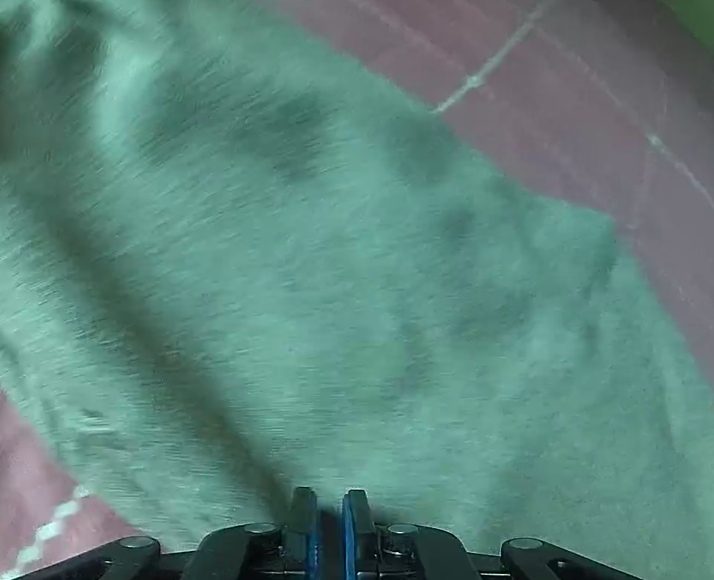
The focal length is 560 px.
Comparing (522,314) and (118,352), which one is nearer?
(118,352)

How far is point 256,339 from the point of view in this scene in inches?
6.88

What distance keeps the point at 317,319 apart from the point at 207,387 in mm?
44

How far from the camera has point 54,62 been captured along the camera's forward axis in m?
0.175

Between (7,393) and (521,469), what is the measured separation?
18.0 centimetres

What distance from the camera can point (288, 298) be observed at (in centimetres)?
18.6

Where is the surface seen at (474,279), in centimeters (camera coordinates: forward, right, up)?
(22.7, 4.7, 0.5)

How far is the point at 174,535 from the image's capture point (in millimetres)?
135

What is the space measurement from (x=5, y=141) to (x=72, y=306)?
0.069 m

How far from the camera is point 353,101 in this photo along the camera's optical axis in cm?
22.3

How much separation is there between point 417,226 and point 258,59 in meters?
0.091

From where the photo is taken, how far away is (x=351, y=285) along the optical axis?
198 millimetres

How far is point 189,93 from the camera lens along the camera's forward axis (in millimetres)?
192

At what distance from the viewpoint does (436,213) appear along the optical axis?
0.748 ft

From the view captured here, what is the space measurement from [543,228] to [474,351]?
0.095 m

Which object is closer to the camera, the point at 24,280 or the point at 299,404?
the point at 24,280

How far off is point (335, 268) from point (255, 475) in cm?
7.8

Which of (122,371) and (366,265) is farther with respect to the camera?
(366,265)

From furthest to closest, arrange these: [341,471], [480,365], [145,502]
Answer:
[480,365] > [341,471] > [145,502]

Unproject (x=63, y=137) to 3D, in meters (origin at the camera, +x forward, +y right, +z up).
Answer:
(0.171, -0.099, 0.055)

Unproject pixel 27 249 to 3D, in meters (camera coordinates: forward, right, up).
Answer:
(0.139, -0.091, 0.014)

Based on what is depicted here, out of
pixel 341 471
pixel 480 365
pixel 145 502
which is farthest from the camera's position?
pixel 480 365

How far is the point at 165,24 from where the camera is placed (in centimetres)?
19.6
